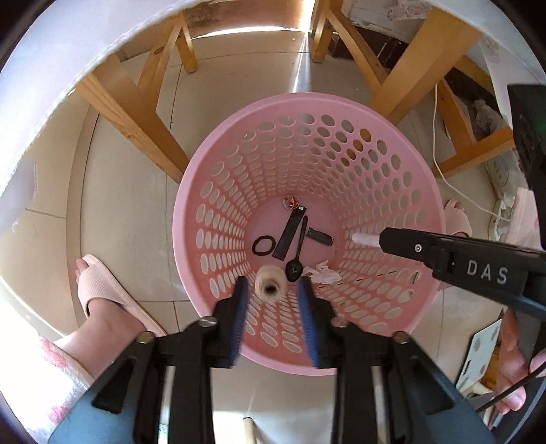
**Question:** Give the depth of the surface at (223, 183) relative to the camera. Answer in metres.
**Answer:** About 0.199 metres.

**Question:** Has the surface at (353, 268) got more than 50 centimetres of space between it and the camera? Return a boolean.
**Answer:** False

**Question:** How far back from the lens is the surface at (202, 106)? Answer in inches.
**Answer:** Looks like 15.4 inches.

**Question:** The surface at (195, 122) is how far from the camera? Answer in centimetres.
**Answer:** That's 38.5 centimetres.

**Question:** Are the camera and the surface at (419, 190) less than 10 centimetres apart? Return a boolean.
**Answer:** False

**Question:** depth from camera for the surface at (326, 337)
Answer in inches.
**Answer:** Roughly 2.8 inches.

